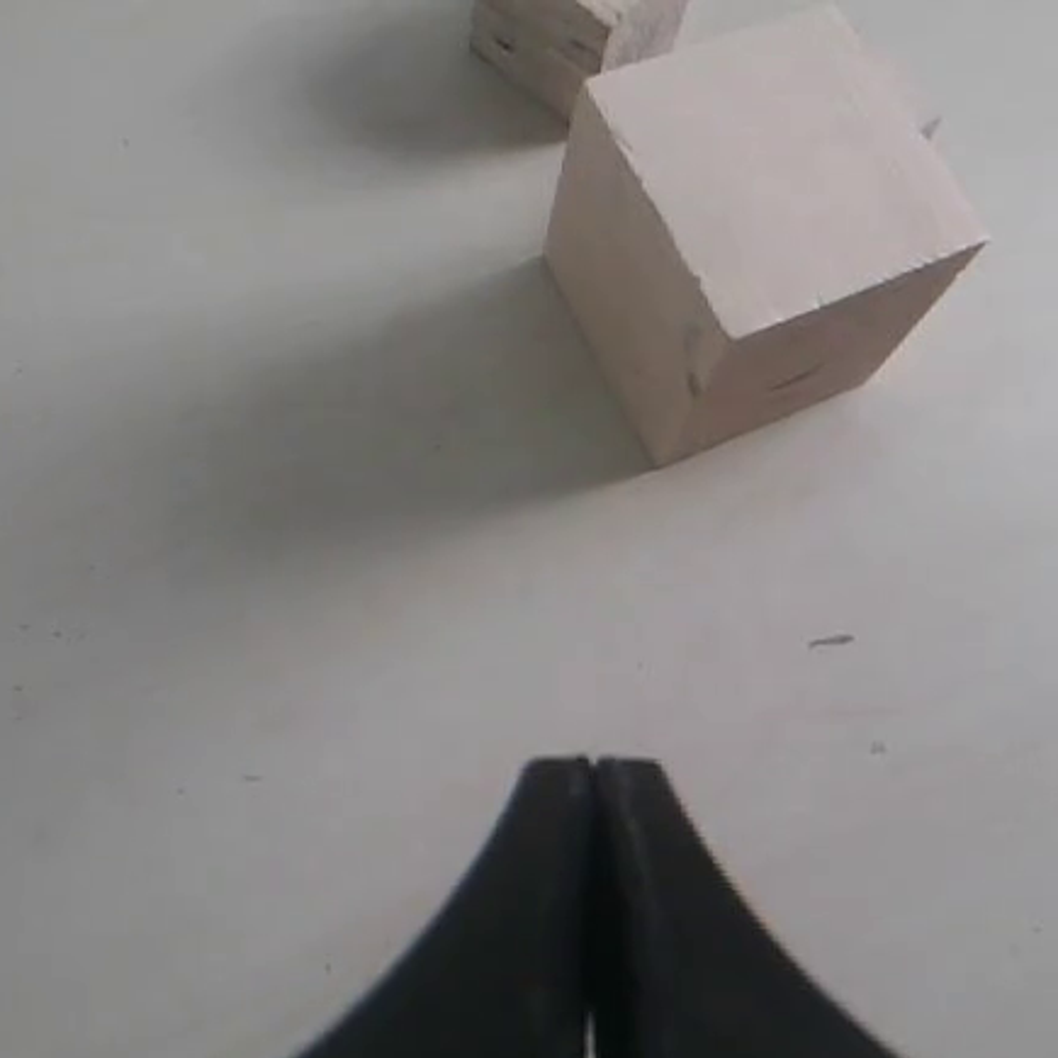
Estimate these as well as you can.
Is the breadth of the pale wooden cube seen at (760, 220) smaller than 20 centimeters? Yes.
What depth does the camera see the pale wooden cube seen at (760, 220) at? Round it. 30 centimeters.
